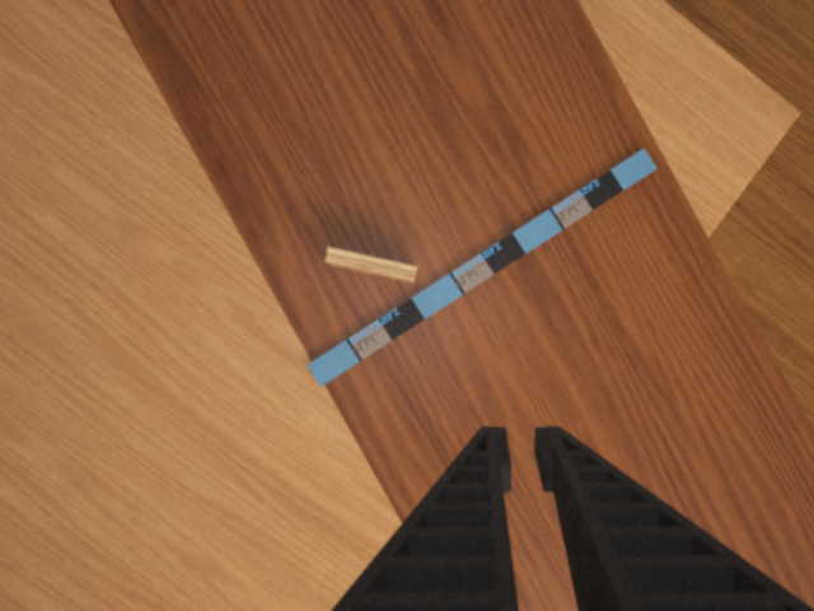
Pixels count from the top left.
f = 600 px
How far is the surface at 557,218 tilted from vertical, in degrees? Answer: 90
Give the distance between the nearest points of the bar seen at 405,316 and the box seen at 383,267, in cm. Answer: 0.7
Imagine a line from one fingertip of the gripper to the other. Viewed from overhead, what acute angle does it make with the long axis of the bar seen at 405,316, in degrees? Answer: 32
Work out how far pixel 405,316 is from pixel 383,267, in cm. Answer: 4.2
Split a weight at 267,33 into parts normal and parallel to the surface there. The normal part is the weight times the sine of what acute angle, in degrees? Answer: 90
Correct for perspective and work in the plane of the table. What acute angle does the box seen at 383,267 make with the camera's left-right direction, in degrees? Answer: 12
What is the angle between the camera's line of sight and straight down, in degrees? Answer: 2
